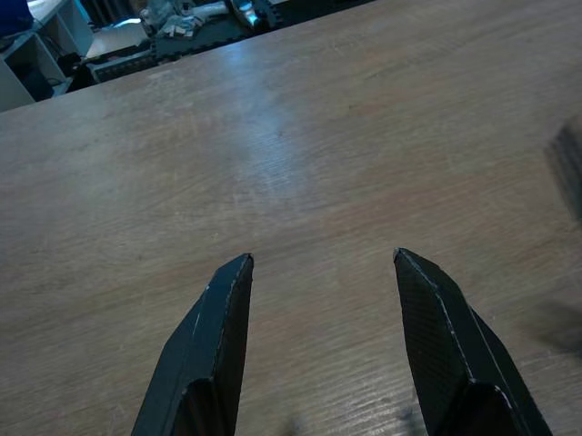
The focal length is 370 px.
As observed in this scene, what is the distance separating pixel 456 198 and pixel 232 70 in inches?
13.73

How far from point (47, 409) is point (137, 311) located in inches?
2.52

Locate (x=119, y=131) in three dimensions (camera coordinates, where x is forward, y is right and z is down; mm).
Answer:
(421, -197, -93)

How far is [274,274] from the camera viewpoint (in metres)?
0.228

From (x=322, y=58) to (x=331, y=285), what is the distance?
0.329 m

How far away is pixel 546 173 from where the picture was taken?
0.246 meters

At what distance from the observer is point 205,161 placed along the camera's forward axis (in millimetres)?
339

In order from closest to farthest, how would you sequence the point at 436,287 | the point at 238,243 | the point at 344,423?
the point at 436,287
the point at 344,423
the point at 238,243

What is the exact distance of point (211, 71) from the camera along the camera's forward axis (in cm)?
49.5

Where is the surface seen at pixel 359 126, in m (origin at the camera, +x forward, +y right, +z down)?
(0.330, 0.055, -0.076)

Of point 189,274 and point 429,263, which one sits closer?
point 429,263

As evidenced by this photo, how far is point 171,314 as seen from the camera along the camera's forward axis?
224mm

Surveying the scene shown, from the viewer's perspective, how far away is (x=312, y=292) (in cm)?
21.2

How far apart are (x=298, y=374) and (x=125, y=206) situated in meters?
0.212

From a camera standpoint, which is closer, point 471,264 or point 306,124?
point 471,264

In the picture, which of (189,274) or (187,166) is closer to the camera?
(189,274)

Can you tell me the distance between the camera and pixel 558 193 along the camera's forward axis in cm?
23.1

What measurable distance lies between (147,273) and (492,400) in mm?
230

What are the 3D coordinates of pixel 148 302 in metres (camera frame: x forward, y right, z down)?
(0.235, -0.092, 0.055)

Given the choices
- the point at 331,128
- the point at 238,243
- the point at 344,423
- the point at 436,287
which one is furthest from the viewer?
the point at 331,128

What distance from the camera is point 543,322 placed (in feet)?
0.576

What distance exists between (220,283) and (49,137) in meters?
0.465

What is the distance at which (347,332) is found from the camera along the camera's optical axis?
191mm
